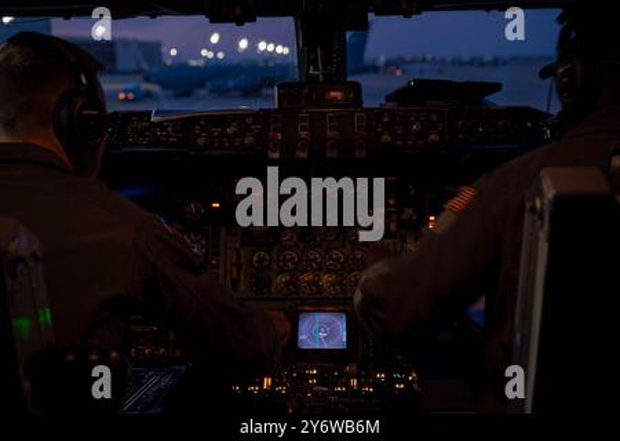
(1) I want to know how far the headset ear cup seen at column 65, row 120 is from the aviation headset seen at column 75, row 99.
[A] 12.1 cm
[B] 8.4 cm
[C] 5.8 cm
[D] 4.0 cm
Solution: D
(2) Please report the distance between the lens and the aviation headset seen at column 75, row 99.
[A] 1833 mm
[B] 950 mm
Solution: A
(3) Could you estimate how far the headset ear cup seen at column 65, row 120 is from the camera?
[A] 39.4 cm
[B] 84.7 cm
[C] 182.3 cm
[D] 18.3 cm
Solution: C
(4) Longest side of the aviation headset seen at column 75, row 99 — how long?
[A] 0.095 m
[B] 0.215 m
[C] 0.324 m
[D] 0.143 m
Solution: B
